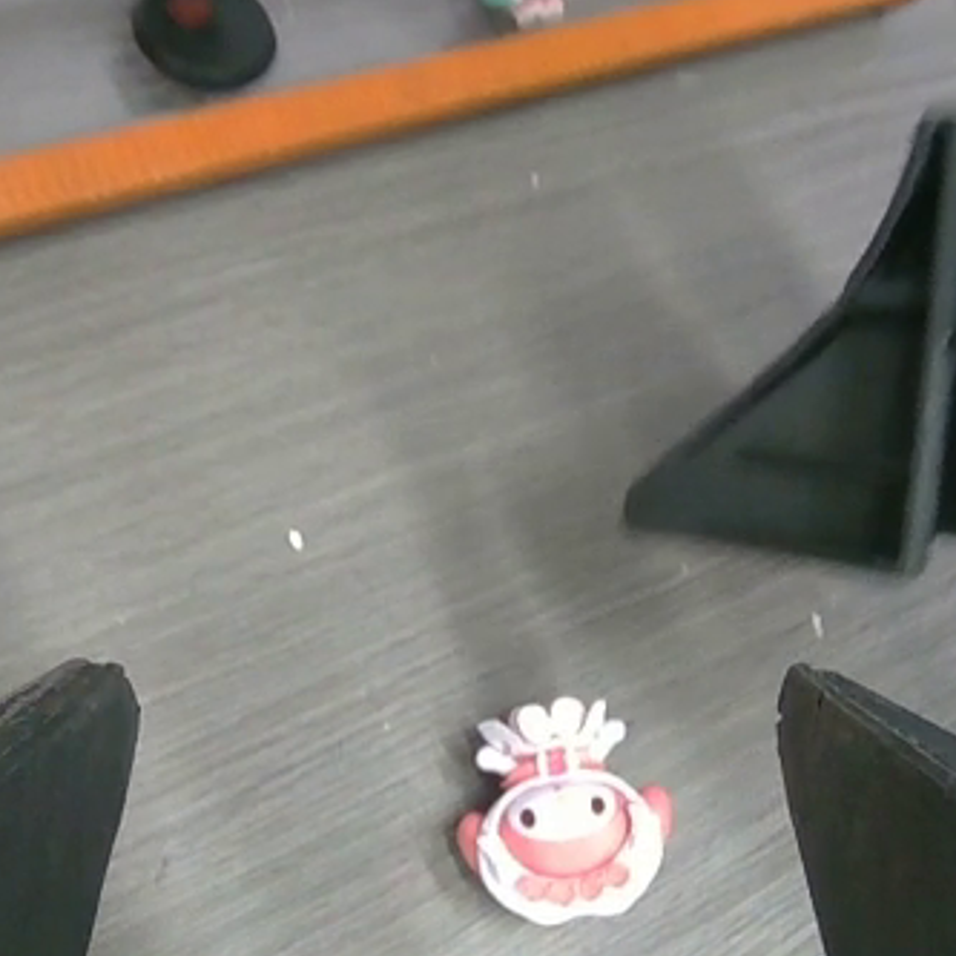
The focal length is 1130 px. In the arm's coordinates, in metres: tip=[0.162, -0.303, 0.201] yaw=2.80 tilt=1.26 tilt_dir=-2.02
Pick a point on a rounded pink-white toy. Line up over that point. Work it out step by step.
Rounded pink-white toy: pixel (569, 845)
Where the gripper would land: (243, 857)
Error right in the image ≈ 0.086 m
Error up in the image ≈ 0.003 m
Image right, in the arm's axes = (cos(yaw), sin(yaw)) = (cos(2.80), sin(2.80)) = (-0.942, 0.335)
Image up, in the arm's axes = (-sin(yaw), cos(yaw)) = (-0.335, -0.942)
Move = error right * image right + error up * image up = 0.086 * (-0.942, 0.335) + 0.003 * (-0.335, -0.942) = (-0.082, 0.026) m
New position = tip + move = (0.162, -0.303) + (-0.082, 0.026) = (0.080, -0.277) m
Length of the move = sqrt((-0.082)^2 + 0.026^2) = 0.086 m
Lined up before moving (within 0.02 m)? 0.086 >= 0.02, so no
